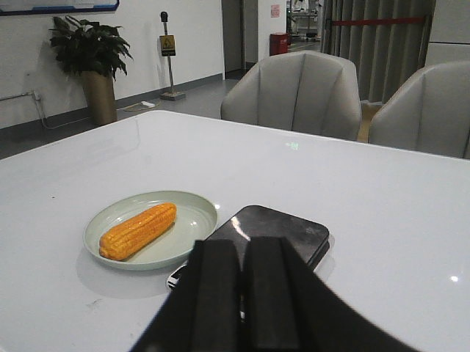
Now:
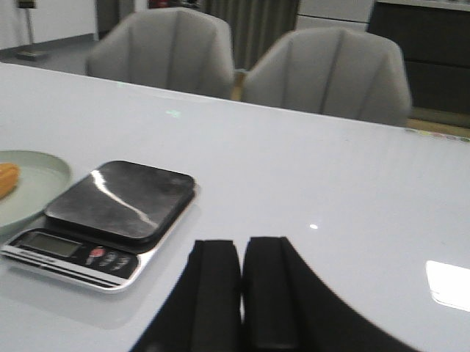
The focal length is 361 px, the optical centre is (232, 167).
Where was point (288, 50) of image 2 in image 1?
[422, 88]
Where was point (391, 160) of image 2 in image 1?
out of view
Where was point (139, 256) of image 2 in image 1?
hidden
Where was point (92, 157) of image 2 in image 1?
[229, 197]
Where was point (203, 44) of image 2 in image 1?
[329, 85]
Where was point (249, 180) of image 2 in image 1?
[383, 230]
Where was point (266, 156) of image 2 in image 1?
[400, 205]
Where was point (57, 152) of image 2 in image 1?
[203, 193]
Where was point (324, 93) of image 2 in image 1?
[466, 131]
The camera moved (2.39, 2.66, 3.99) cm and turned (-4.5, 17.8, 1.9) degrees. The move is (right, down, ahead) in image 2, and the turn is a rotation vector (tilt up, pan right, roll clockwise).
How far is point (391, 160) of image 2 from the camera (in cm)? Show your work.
In image 1: out of view, so can't triangulate
Depth by eye ≈ 66.2 cm
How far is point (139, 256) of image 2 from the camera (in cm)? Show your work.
In image 1: hidden, so can't triangulate
Depth by eye ≈ 36.6 cm
